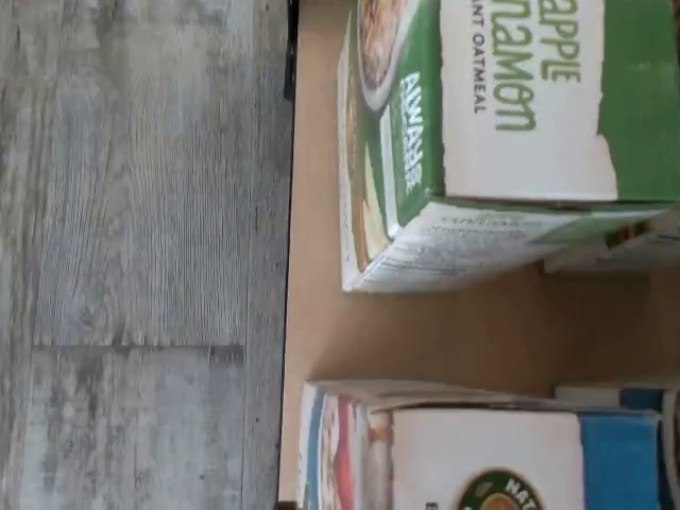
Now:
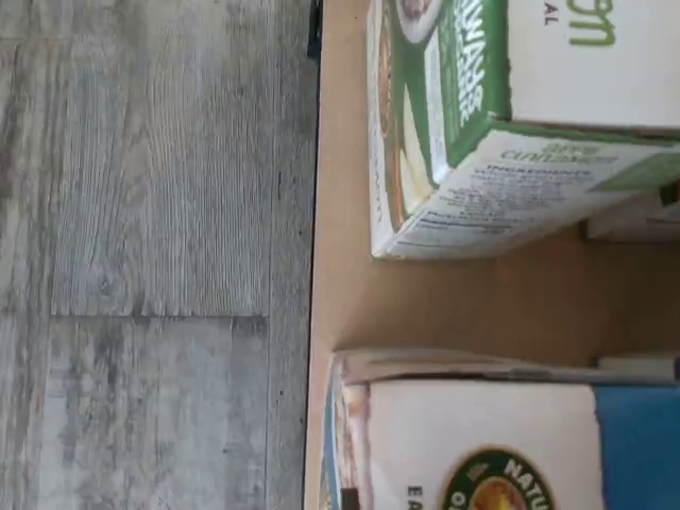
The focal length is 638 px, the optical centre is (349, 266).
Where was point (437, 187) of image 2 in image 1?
[392, 240]
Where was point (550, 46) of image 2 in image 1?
[479, 131]
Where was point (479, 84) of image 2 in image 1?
[419, 162]
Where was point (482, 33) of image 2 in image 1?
[421, 119]
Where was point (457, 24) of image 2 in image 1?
[402, 107]
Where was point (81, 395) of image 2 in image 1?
[62, 423]
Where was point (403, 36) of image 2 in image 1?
[364, 100]
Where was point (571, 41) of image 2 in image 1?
[497, 127]
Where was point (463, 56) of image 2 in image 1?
[407, 136]
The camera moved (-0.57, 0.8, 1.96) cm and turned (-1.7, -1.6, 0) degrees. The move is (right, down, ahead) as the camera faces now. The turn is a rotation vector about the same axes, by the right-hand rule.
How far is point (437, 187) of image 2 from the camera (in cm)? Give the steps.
Match in image 1: (392, 240)
Lens distortion: small
Corrected for the turn = (392, 240) rotated by (1.7, 1.6, 0) degrees = (410, 221)
Shift in y = 221 - 187 = 34 px
Pixels from centre = 221 - 266 = -45 px
Depth = (focal length * move down - pixels from centre * move ahead) / shift = (638 * 0.8 - (-45) * 1.96) / 34 = (510.4 - (-88.2)) / 34 = 598.6 / 34 = 17.6 cm
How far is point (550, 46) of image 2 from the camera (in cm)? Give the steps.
Match in image 1: (479, 131)
Lens distortion: small
Corrected for the turn = (479, 131) rotated by (1.7, 1.6, 0) degrees = (499, 110)
Shift in y = 110 - 46 = 64 px
Pixels from centre = 110 - 266 = -156 px
Depth = (focal length * move down - pixels from centre * move ahead) / shift = (638 * 0.8 - (-156) * 1.96) / 64 = (510.4 - (-305.76)) / 64 = 816.16 / 64 = 12.8 cm
